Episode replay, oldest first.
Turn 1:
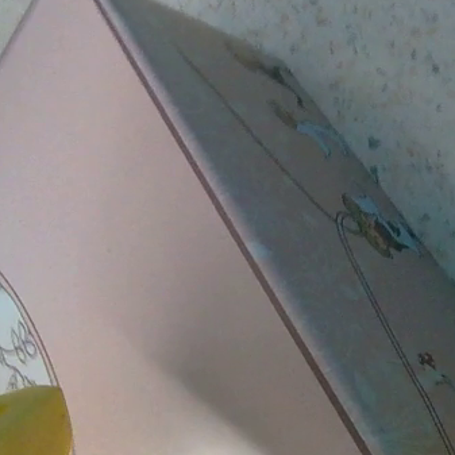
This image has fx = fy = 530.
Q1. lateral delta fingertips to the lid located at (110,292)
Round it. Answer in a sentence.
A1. Seen from the wrist camera, the lid located at (110,292) is offset from the fingertips by 4 cm left.

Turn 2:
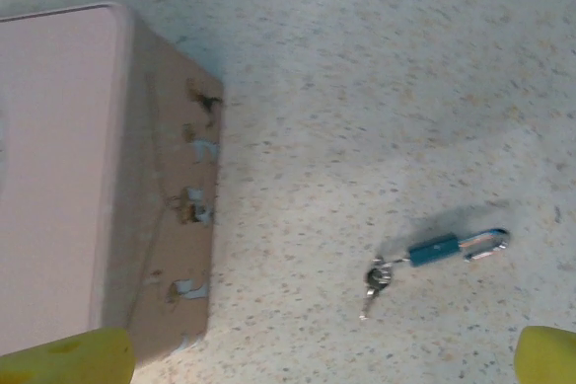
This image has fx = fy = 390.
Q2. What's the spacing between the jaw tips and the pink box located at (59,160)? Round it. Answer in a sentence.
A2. From the fingertips, the distance to the pink box located at (59,160) comes to 15 cm.

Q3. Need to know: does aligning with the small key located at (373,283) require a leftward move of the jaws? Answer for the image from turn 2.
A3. no

